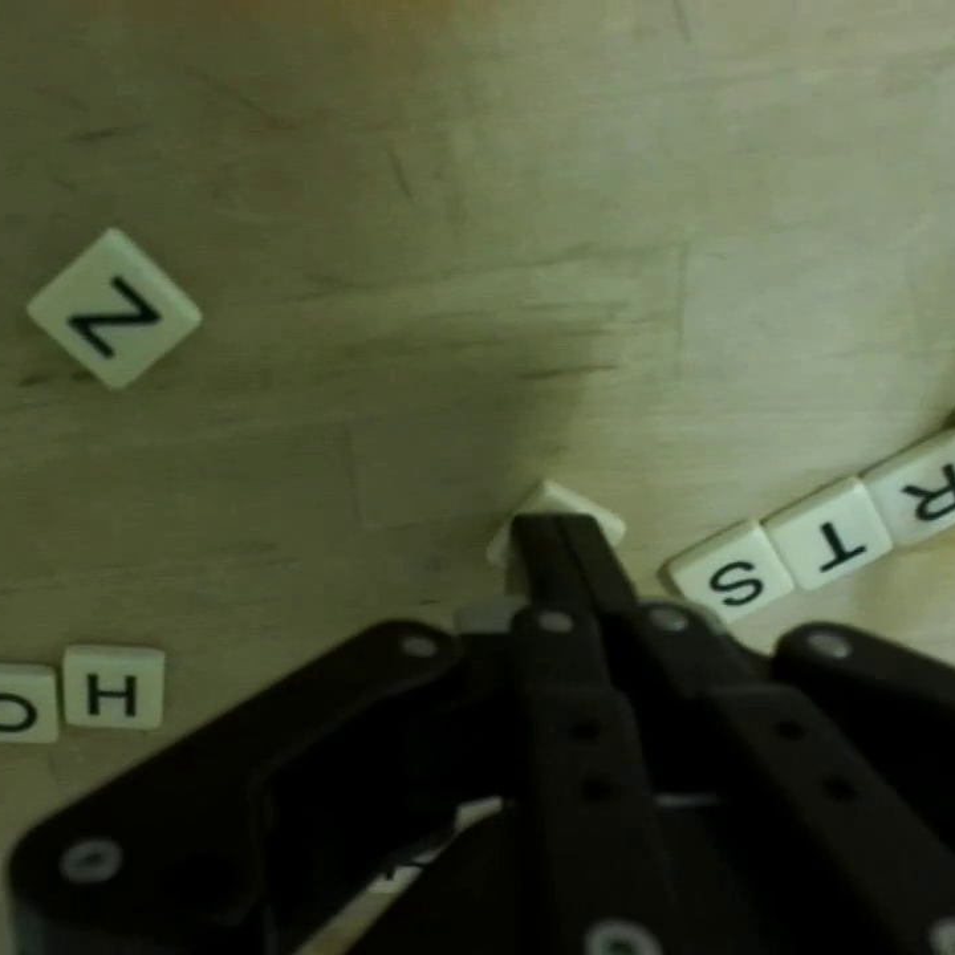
The span of the tile located at (109, 309) from edge to edge is 2 centimeters.
